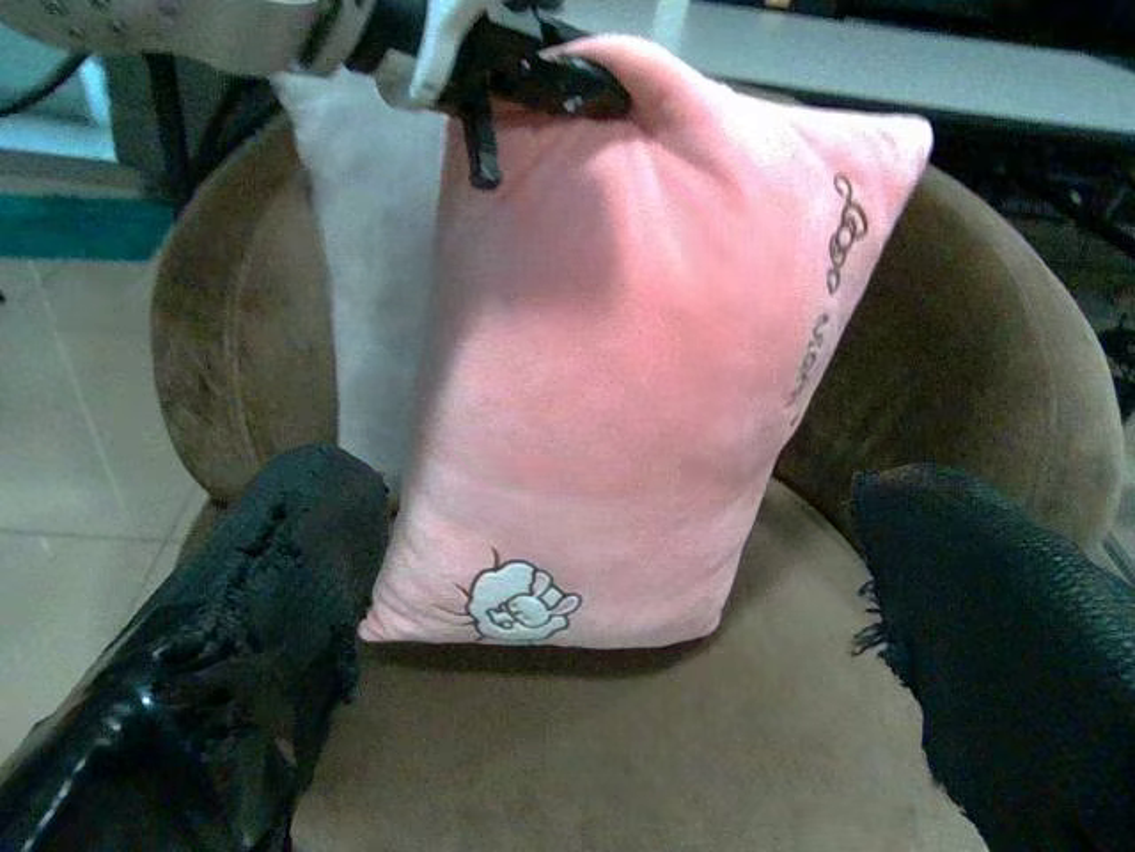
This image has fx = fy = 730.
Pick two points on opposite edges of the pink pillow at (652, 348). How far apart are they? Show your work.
Physical size ≈ 36.9 cm
Endpoints: (600, 648), (701, 75)
Size in the image = √((701 - 600)² + (648 - 75)²) = 582 px
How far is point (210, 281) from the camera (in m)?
0.576
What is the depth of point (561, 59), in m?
0.342
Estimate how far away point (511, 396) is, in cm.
42.1
